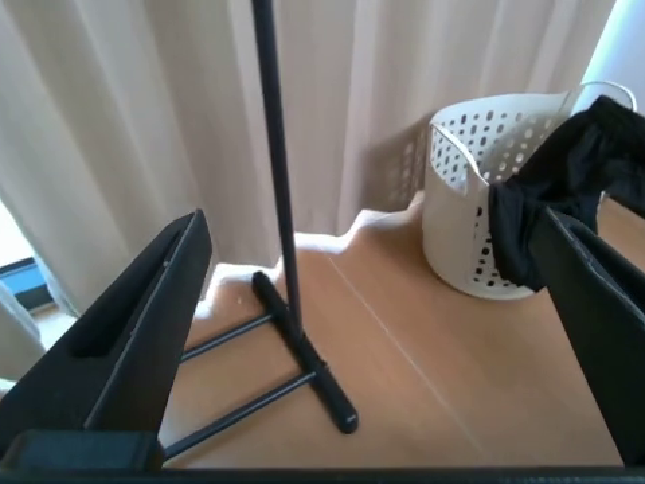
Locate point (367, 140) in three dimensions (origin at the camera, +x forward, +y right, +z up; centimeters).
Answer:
(99.8, 10.2, 22.9)

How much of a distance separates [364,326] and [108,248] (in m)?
0.53

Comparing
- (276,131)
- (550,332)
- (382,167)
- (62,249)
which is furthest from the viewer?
(382,167)

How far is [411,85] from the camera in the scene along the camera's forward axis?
0.93 m

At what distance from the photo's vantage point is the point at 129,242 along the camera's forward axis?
0.85 m

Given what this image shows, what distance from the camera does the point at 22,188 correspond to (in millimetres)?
654

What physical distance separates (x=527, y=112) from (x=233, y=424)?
939 mm

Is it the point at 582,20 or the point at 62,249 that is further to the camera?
the point at 582,20

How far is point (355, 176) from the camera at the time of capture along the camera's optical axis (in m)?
1.04

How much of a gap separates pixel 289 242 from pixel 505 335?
54.8 cm

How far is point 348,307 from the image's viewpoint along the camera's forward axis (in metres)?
1.01

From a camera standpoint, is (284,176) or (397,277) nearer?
(284,176)

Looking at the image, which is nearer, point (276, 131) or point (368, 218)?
point (276, 131)

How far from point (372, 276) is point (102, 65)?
70.1cm

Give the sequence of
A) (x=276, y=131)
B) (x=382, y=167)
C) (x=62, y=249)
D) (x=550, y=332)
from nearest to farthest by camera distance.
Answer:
(x=276, y=131) < (x=62, y=249) < (x=550, y=332) < (x=382, y=167)

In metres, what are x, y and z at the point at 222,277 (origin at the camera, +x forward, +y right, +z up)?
(1.063, -0.236, -0.084)

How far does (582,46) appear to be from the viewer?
1.13m

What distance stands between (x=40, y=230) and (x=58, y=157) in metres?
0.12

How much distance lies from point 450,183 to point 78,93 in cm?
62.9

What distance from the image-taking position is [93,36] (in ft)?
1.90

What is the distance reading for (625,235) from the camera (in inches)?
45.78

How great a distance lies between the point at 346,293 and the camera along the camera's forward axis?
40.66 inches

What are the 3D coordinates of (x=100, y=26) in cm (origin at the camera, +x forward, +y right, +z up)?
(58.5, -28.8, 28.1)
